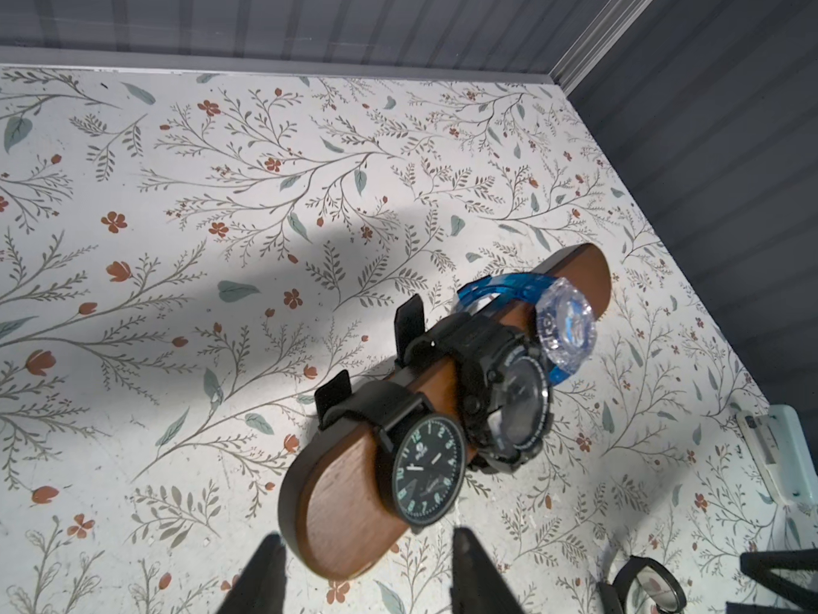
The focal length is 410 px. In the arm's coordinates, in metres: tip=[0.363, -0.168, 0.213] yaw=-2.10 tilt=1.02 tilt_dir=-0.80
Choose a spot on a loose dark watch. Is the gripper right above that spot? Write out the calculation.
Loose dark watch: at (643, 606)
Going straight down, the gripper lands at: (307, 553)
Gap right in the picture ≈ 0.354 m
Gap up in the picture ≈ -0.039 m
Picture right, in the arm's axes = (cos(yaw), sin(yaw)) = (cos(-2.10), sin(-2.10)) = (-0.505, -0.863)
Picture up, in the arm's axes = (-sin(yaw), cos(yaw)) = (0.863, -0.505)
Move = gap right * picture right + gap up * picture up = 0.354 * (-0.505, -0.863) + (-0.039) * (0.863, -0.505) = (-0.212, -0.286) m
Target = tip + move = (0.363, -0.168) + (-0.212, -0.286) = (0.151, -0.454) m
Length of the move = sqrt((-0.212)^2 + (-0.286)^2) = 0.356 m
Lined up (within 0.02 m)? 0.356 >= 0.02, so no
